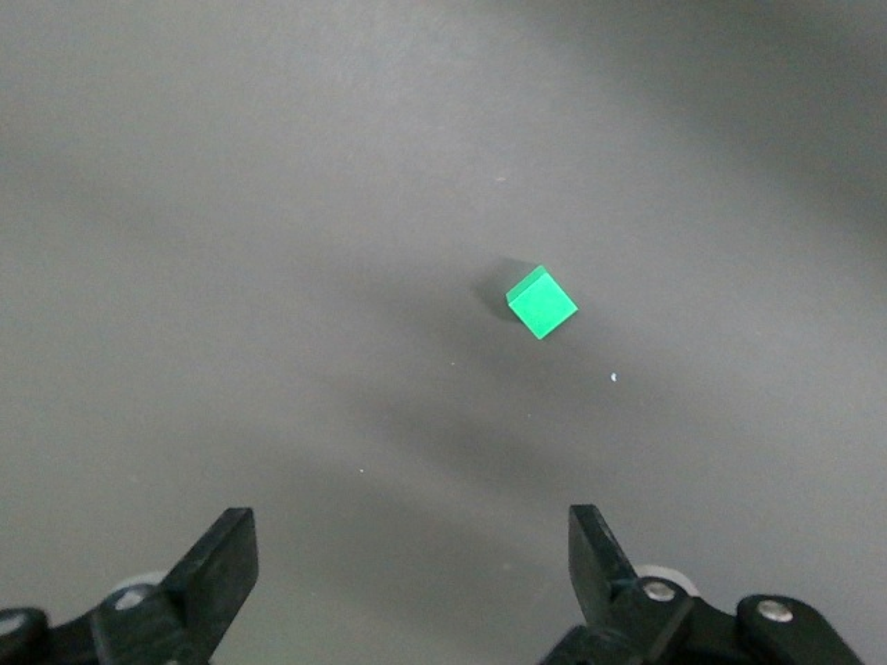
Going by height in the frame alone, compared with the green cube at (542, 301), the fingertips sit lower.
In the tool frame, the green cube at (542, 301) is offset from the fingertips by 0.08m to the right, 0.07m up and 0.23m forward.
